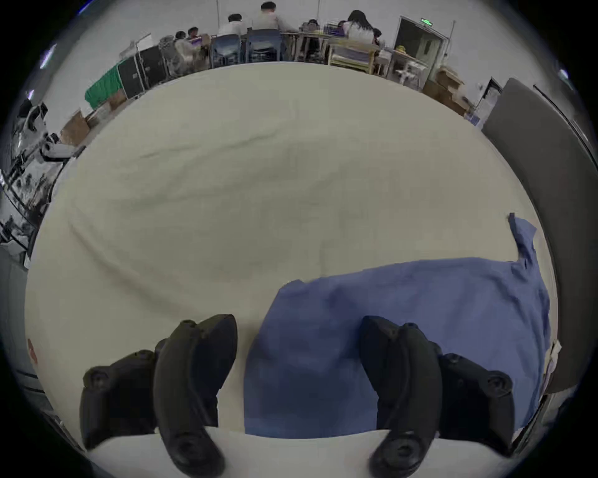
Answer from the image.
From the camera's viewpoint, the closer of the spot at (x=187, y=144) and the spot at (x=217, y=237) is the spot at (x=217, y=237).
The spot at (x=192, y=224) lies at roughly 133 mm from the camera.
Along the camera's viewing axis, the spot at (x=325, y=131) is 210 mm out.
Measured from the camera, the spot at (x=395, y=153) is 201 mm away.
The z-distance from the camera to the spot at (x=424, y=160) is 205 mm.
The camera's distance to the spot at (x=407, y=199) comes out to 163 mm.
